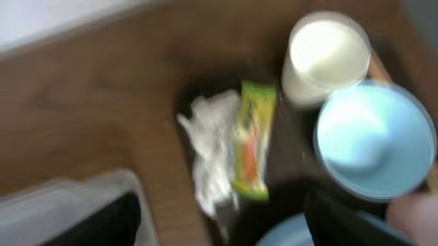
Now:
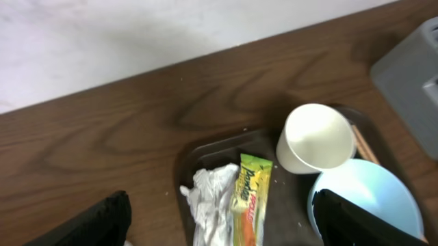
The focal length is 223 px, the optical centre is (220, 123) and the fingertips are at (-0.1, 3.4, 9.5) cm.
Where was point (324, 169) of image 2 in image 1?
[331, 88]
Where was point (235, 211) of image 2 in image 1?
[236, 141]
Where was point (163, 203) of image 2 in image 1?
[162, 132]
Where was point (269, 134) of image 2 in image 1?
[272, 64]
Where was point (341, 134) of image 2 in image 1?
[356, 52]
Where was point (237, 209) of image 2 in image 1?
[239, 139]
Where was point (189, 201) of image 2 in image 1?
[189, 132]
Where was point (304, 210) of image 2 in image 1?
[309, 140]
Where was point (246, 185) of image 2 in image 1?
[247, 115]
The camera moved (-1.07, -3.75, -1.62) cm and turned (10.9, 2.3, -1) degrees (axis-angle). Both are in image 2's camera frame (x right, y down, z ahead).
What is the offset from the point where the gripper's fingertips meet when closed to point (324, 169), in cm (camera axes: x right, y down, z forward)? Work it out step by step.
Same point in image 1: (331, 88)
Lens distortion: small
Corrected for the turn = (331, 88) rotated by (-10.9, -2.3, 1) degrees = (319, 133)
Disparity in y = 133 - 169 = -36 px
Pixels from centre = 133 - 123 = 10 px
Depth = (focal length * move down - pixels from centre * move ahead) / disparity = (223 * (-3.75) - 10 * (-1.62)) / (-36) = (-836.25 - (-16.2)) / (-36) = -820.05 / (-36) = 22.8 cm
Right of the camera = (x - centre x) * depth / focal length = (324 - 220) * 22.8 / 223 = 10.6 cm
Down from the camera = (y - centre y) * depth / focal length = (169 - 123) * 22.8 / 223 = 4.7 cm
Offset = (right, down, depth) - fingertips = (10.6, 4.7, 22.8) - (-0.1, 3.4, 9.5) = (10.7, 1.3, 13.3) cm
Is that point where the fingertips would close? no
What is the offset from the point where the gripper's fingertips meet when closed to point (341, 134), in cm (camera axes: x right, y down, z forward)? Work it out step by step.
Same point in image 1: (356, 52)
Lens distortion: small
Corrected for the turn = (356, 52) rotated by (-10.9, -2.3, 1) degrees = (340, 100)
Disparity in y = 100 - 134 = -34 px
Pixels from centre = 100 - 123 = -23 px
Depth = (focal length * move down - pixels from centre * move ahead) / disparity = (223 * (-3.75) - (-23) * (-1.62)) / (-34) = (-836.25 - 37.26) / (-34) = -873.51 / (-34) = 25.7 cm
Right of the camera ≈ 14.1 cm
Down from the camera ≈ 1.2 cm
Offset = (right, down, depth) - fingertips = (14.1, 1.2, 25.7) - (-0.1, 3.4, 9.5) = (14.2, -2.2, 16.2) cm
Is that point where the fingertips would close? no
